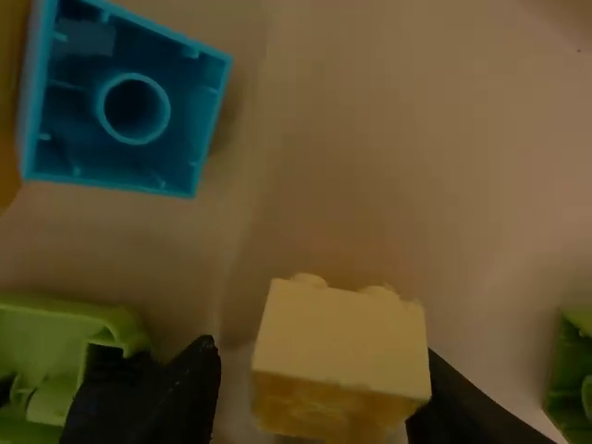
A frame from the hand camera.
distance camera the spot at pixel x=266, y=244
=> 96 millimetres.
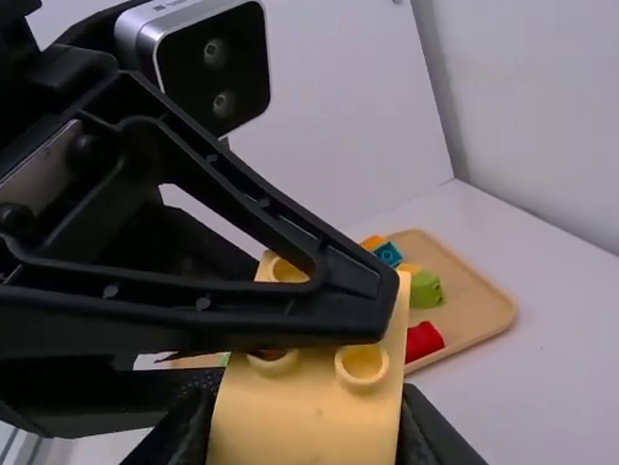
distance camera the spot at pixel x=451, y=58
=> 744 millimetres.
